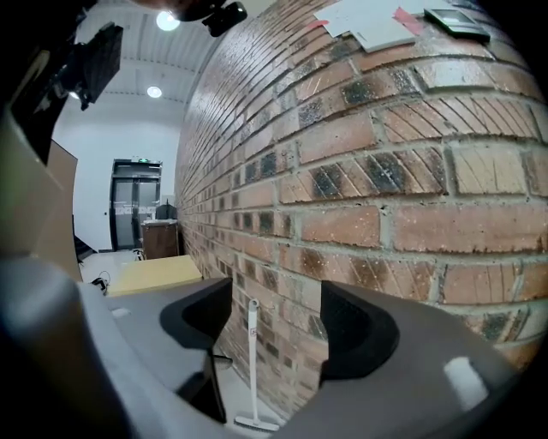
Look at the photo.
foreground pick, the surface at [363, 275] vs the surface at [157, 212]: surface at [363, 275]
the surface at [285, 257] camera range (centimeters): 22.6
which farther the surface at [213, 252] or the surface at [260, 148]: surface at [213, 252]
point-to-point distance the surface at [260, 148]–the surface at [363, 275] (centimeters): 29.3
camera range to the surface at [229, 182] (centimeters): 38.1
